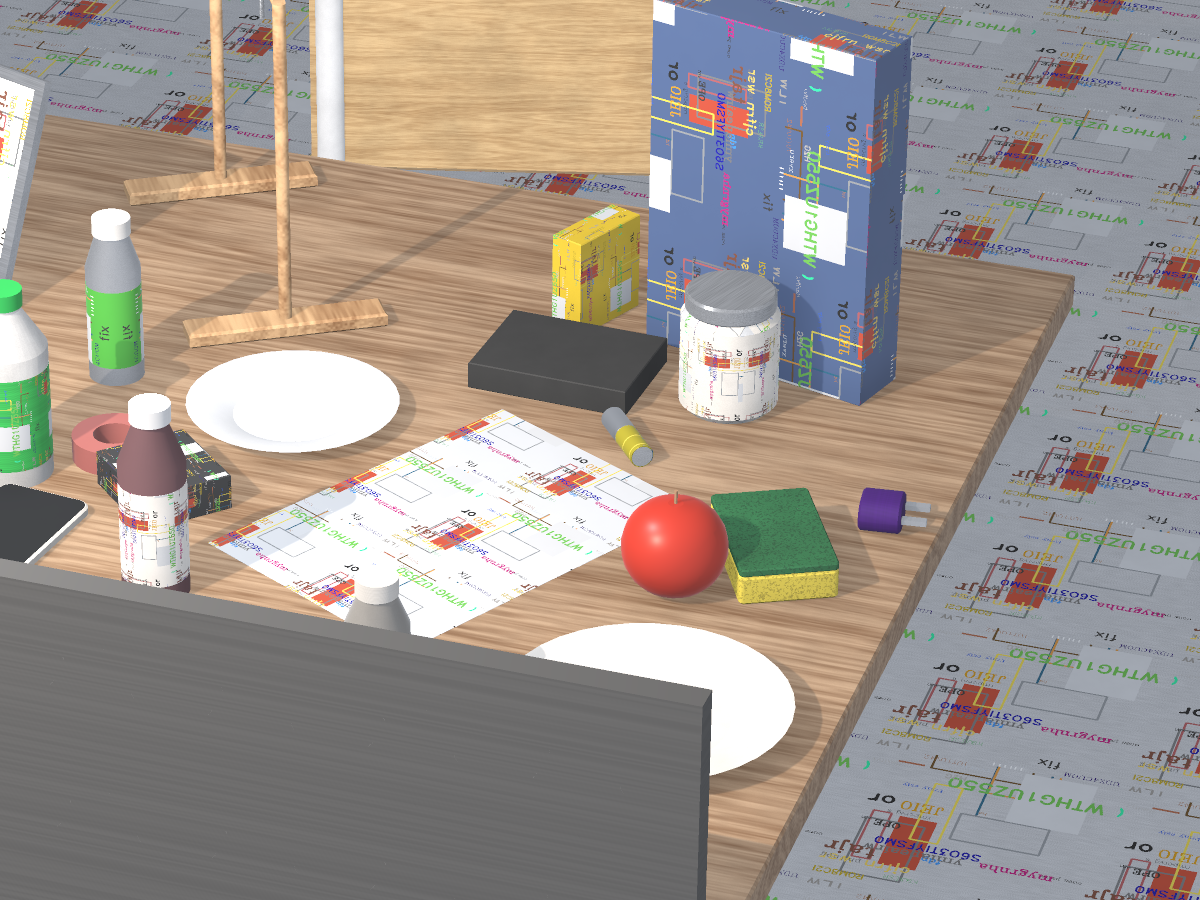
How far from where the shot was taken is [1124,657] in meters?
4.90

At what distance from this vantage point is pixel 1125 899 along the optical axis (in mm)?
4506

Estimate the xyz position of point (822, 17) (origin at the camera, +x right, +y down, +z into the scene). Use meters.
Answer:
(0.168, -0.327, 3.485)

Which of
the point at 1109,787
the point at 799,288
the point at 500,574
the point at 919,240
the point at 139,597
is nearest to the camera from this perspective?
the point at 139,597

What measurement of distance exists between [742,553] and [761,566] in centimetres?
2.2

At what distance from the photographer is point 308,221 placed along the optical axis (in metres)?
3.83

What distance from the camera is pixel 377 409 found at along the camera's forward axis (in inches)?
138.65

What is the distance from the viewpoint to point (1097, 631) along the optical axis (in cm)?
494.5

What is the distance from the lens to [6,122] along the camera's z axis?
11.954 feet

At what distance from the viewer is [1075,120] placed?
19.926ft

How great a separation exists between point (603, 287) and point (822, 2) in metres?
2.80

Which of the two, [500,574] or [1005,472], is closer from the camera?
[500,574]

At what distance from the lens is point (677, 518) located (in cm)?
327.0

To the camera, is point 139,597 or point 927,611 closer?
point 139,597

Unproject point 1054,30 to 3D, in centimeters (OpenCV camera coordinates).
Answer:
(62.4, -57.6, 632.7)

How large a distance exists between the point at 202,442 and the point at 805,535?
48.5 cm

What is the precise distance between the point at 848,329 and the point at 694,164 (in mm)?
175
